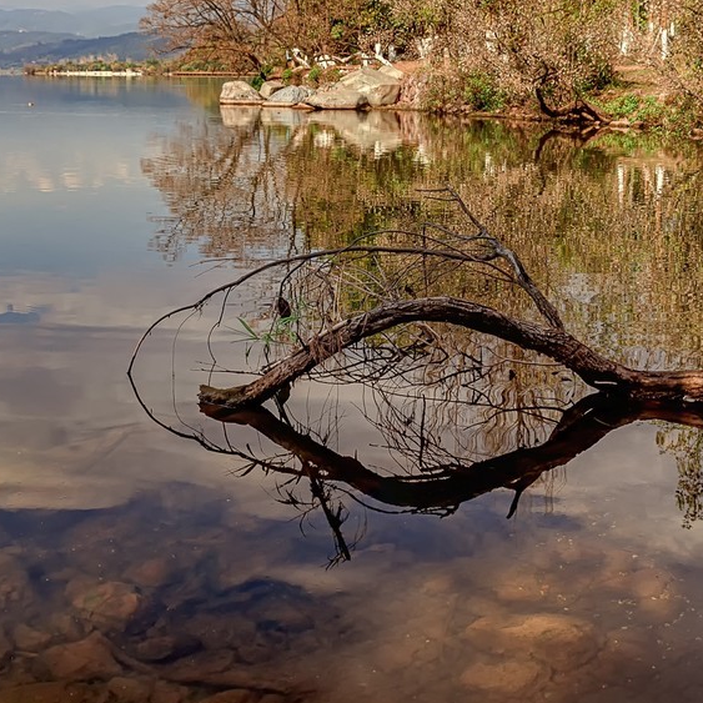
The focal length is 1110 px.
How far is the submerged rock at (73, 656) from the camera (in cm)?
512.5
